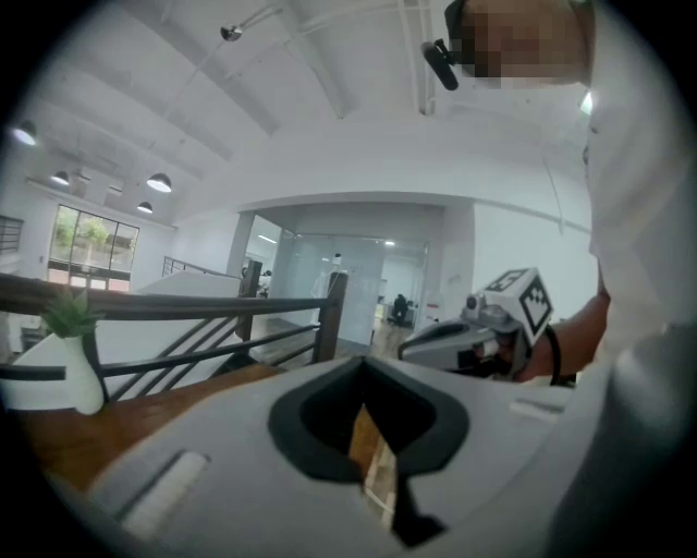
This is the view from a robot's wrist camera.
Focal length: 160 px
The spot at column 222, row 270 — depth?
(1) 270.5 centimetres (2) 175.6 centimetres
1
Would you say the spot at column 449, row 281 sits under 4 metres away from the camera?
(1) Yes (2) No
1
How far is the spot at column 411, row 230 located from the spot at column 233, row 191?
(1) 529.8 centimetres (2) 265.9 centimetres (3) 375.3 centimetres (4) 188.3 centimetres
3
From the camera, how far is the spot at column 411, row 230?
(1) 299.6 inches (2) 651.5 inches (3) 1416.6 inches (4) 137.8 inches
4
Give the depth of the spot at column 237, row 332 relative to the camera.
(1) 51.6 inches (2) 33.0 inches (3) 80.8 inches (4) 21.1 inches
3
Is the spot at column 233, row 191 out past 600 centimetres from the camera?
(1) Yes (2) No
2
